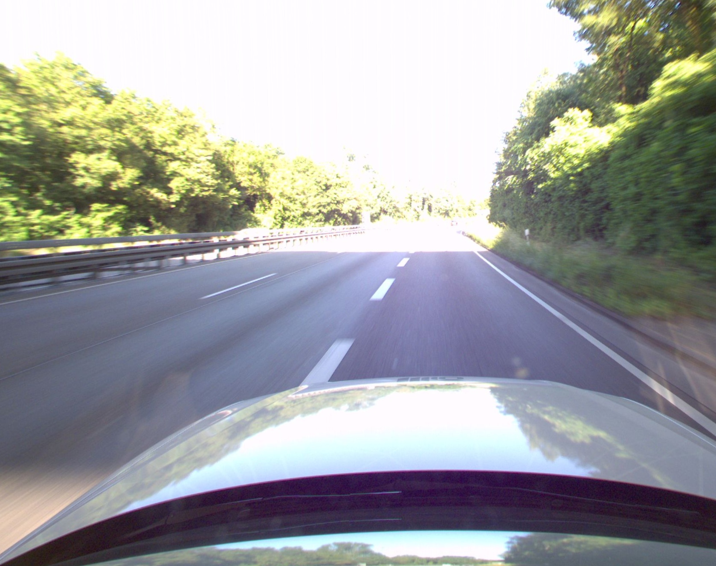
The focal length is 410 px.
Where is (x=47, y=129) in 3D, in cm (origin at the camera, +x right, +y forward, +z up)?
(-2168, 3198, 1098)

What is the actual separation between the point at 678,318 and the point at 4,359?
8.34 metres

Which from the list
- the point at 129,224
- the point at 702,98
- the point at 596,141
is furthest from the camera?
the point at 129,224

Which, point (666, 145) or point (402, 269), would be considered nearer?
point (666, 145)

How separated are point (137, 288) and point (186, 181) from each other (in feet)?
122

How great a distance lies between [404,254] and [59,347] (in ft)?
46.2

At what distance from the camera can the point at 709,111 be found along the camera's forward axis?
29.4 ft

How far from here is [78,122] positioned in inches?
1274

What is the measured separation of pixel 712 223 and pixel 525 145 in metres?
16.6

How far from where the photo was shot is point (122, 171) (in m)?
34.4

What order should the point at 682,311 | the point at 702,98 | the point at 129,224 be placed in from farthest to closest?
the point at 129,224, the point at 702,98, the point at 682,311

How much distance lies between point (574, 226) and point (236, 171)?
50813 millimetres

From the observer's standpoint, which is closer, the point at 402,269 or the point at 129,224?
the point at 402,269

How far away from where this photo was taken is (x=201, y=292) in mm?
10108

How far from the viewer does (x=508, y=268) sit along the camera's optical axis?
41.2 feet

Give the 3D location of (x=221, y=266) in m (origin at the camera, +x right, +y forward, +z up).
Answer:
(-4.69, 15.75, 0.69)

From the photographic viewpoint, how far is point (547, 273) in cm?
979

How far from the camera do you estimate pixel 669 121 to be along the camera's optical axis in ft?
31.9

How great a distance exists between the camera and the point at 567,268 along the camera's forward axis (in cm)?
859

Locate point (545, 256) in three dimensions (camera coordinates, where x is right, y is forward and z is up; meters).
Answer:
(5.46, 11.36, 0.73)

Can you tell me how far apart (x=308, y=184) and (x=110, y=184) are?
46.0 meters

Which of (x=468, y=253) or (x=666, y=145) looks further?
(x=468, y=253)

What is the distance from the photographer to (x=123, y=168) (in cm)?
3758
